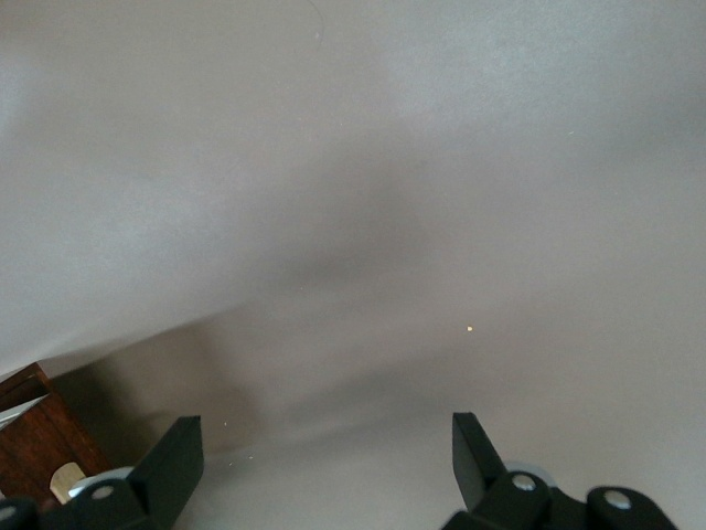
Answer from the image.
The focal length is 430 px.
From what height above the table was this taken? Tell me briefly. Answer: The camera is at 38.5 centimeters.
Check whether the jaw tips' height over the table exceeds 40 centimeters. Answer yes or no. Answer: no
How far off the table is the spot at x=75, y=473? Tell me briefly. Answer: Its height is 13.0 centimeters.
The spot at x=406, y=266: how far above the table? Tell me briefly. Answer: It's 0.0 centimeters up.
